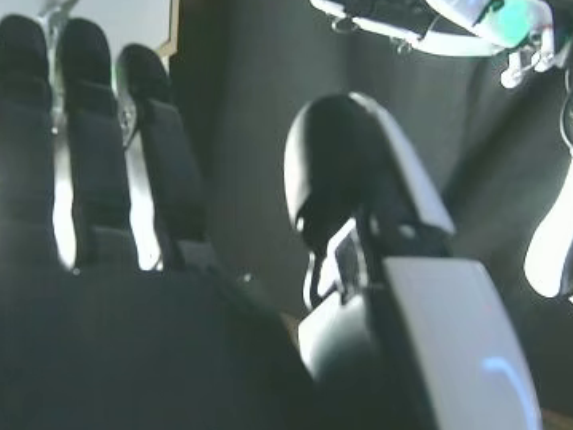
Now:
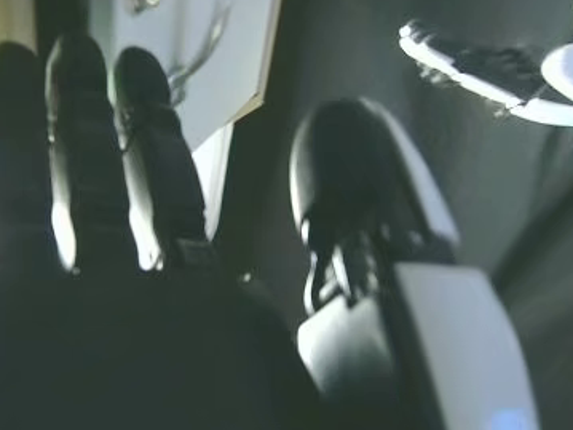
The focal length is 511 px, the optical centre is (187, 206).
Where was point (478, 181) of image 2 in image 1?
[409, 123]
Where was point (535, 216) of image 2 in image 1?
[465, 153]
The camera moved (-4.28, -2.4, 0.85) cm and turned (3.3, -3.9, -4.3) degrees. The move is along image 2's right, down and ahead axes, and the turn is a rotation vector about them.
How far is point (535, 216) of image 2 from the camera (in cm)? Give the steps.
Match in image 1: (465, 153)
Lens distortion: too large to triangulate
Depth by eye ≈ 91.6 cm
